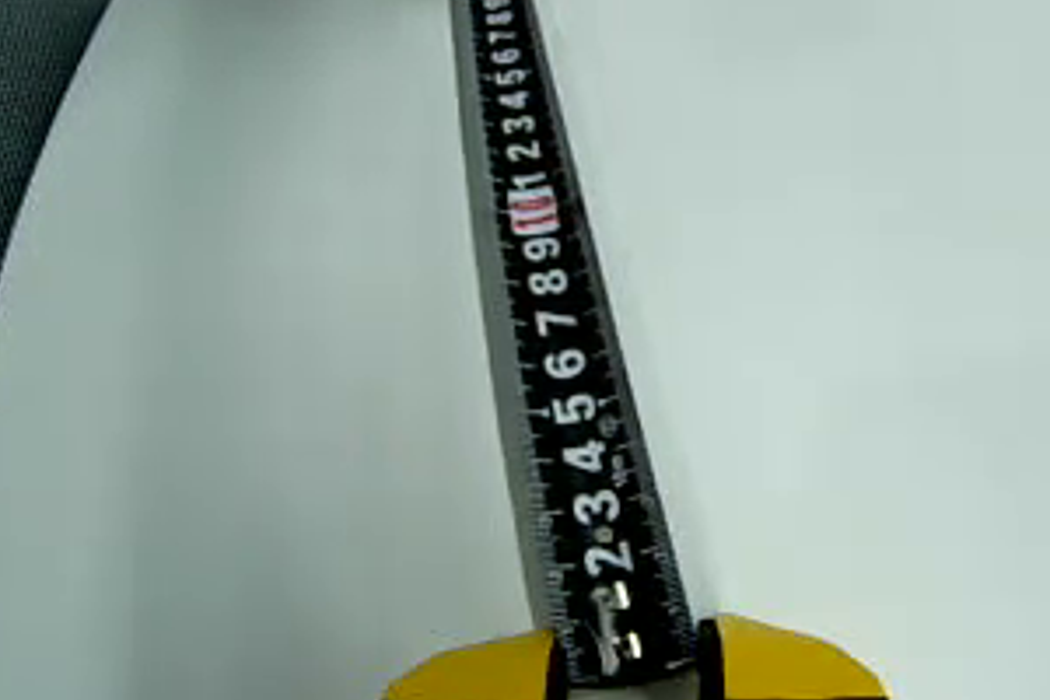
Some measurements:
**Question:** I'm about to grab the black tape measure at (593, 516). How wide is it (m)? Answer in a sentence.
**Answer:** The real-world width of the black tape measure at (593, 516) is close to 0.026 metres.

**Question:** Give the depth of the black tape measure at (593, 516) relative to the camera. (Unit: m) Answer in a sentence.
**Answer:** The estimated depth of the black tape measure at (593, 516) from the camera is 0.129 metres.

